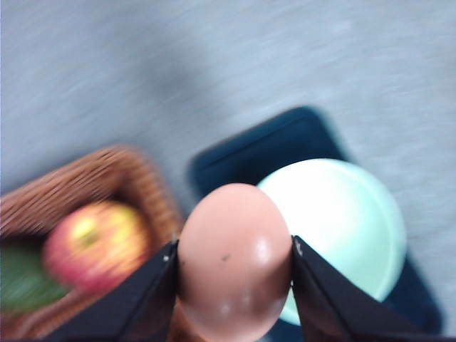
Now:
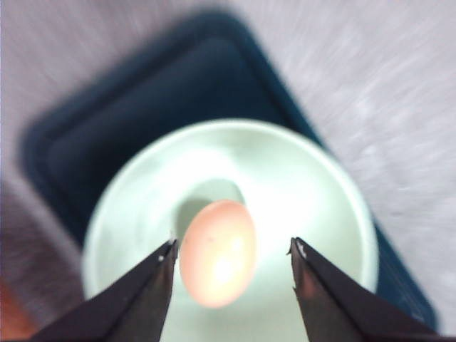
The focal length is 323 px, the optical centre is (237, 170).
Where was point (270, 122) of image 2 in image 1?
hidden
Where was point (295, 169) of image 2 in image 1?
[355, 192]
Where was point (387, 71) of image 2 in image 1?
[407, 149]
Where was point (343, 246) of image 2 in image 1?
[384, 238]
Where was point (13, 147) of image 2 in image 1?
[186, 169]
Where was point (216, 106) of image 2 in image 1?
[304, 158]
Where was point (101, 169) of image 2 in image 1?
hidden
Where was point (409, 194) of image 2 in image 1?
[423, 225]
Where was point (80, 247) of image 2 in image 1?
hidden
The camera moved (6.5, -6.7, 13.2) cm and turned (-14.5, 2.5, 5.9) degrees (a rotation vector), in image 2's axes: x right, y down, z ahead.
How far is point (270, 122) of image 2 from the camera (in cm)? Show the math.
In image 1: hidden, so can't triangulate
Depth by eye ≈ 21.2 cm
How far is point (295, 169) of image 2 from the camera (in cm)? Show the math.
In image 1: (355, 192)
Lens distortion: small
Without the rotation = (355, 192) rotated by (14.5, -2.5, -5.9) degrees = (339, 98)
Shift in y = 98 - 169 = -71 px
Pixels from centre = 98 - 170 = -72 px
Depth = (focal length · move down - pixels from centre · move ahead) / shift = (323 · (-6.7) - (-72) · 13.2) / (-71) = (-2164.1 - (-950.4)) / (-71) = -1213.7 / (-71) = 17.1 cm
